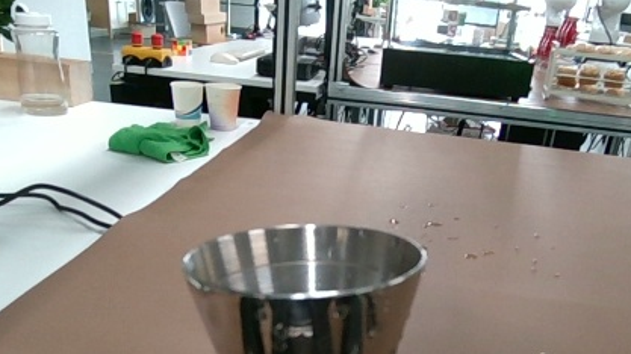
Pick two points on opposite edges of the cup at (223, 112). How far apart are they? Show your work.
Physical size: about 9.0 cm
Edges: (223, 83), (223, 129)
Size in pixels = 129 - 83 = 46 px
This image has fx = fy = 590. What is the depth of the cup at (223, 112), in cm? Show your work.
Distance = focal length * physical size / size in pixels = 590 * 9.0 / 46 = 115.4 cm
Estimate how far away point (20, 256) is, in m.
0.622
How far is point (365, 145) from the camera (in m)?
1.154
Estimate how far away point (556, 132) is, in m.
1.939
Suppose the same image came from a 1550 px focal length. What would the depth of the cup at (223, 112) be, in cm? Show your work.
Distance = focal length * physical size / size in pixels = 1550 * 9.0 / 46 = 303.3 cm
